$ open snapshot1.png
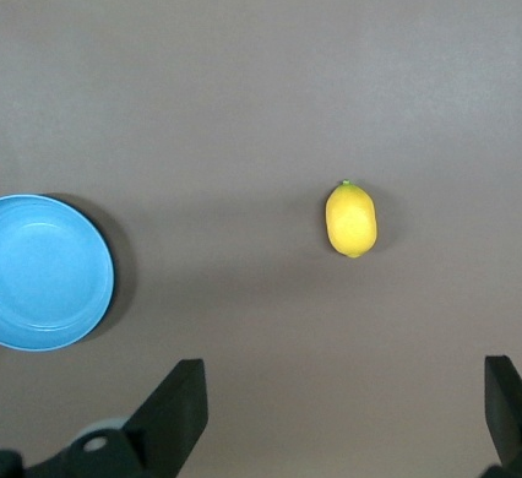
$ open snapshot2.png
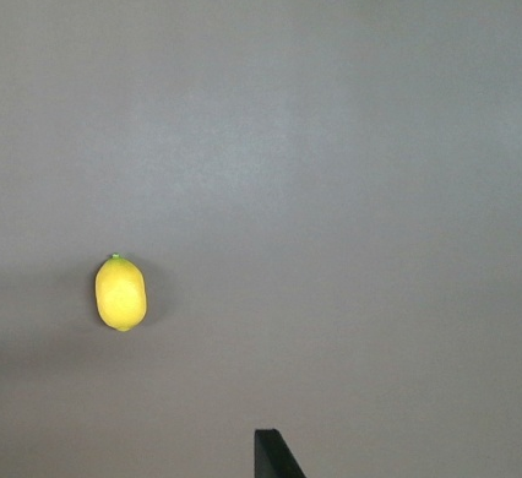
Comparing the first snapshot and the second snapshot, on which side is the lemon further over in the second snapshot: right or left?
left
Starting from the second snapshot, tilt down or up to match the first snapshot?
down
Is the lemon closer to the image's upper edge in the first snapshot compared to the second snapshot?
yes
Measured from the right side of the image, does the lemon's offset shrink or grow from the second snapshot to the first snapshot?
shrink
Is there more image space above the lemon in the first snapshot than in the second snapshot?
no
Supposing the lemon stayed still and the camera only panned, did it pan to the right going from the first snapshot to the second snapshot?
yes
